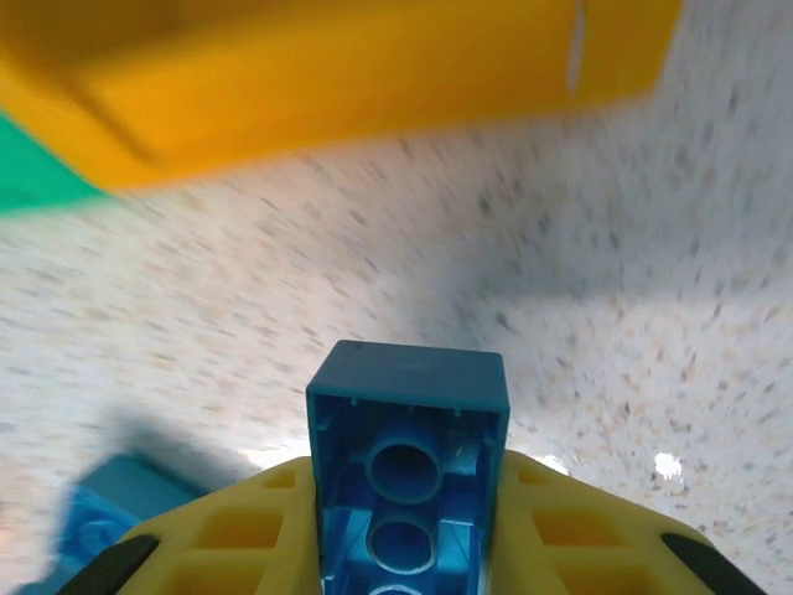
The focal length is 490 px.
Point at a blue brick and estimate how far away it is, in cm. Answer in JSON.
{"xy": [409, 420], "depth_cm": 8.2}
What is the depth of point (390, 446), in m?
0.087
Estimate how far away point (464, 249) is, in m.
0.132
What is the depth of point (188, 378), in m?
0.160
